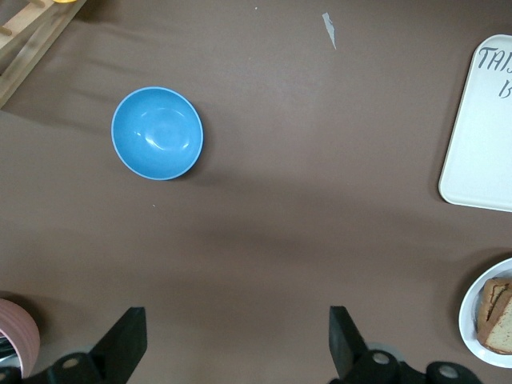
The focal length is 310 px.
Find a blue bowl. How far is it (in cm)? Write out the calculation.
Pixel: (157, 128)
Endpoints: (157, 86), (157, 179)
Apparent size = 179 - 86 = 93 px
Physical size ~ 13.6 cm
Depth = focal length * physical size / apparent size = 310 * 13.6 / 93 = 45.3 cm
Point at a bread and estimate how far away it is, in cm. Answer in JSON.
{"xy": [494, 334], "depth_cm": 52.1}
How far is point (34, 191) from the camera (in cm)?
52.4
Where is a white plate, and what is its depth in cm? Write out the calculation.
Pixel: (477, 170)
Endpoints: (475, 50), (475, 206)
Apparent size = 206 - 50 = 156 px
Physical size ~ 24.9 cm
Depth = focal length * physical size / apparent size = 310 * 24.9 / 156 = 49.5 cm
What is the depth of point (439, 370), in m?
0.095
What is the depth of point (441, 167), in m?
0.512
